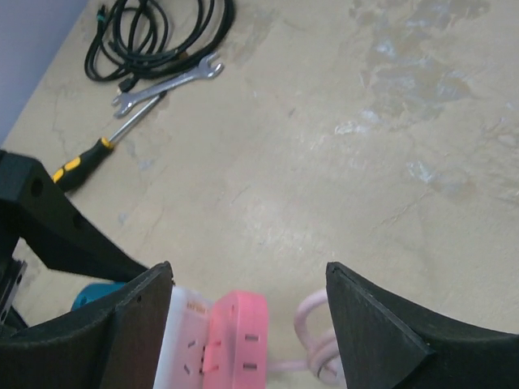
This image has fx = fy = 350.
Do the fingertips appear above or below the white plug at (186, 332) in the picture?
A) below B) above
B
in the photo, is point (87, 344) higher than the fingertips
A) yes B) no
B
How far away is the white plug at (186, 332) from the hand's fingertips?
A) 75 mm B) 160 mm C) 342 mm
A
